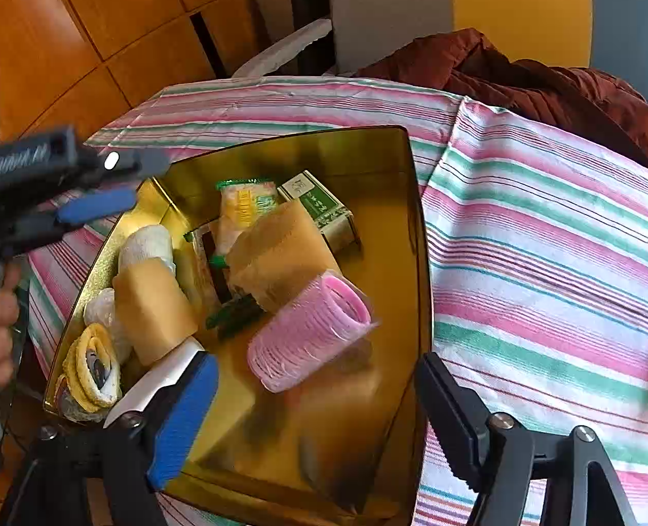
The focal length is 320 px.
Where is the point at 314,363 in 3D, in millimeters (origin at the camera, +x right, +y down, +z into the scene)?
(-5, 50, 150)

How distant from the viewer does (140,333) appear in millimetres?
180

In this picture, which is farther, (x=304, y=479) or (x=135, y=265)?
(x=135, y=265)

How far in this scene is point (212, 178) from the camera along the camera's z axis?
12.18 inches

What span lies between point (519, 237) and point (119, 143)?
0.708 meters

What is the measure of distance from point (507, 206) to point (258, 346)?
0.224 m

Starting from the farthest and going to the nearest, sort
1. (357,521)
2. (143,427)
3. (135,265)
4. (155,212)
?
(155,212) → (135,265) → (357,521) → (143,427)

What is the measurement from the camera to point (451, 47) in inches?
15.46

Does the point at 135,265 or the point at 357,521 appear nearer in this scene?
the point at 357,521

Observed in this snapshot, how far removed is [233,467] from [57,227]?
0.201 metres

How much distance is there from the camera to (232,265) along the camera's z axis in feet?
0.550

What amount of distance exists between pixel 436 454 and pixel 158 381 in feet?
0.556

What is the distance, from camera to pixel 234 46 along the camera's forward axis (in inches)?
40.03

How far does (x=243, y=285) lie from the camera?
6.47 inches

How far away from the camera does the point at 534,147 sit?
268 mm

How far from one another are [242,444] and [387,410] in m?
0.097

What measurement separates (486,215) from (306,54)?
87.9cm

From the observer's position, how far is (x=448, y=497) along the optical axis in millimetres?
131

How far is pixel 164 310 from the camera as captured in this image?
0.180 meters

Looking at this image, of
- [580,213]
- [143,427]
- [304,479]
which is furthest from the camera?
[580,213]

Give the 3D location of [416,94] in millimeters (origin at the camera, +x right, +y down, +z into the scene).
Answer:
(122, -221, 359)

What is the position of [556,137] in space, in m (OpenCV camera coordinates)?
(0.272, -0.147, 0.274)

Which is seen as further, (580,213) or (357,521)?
(580,213)
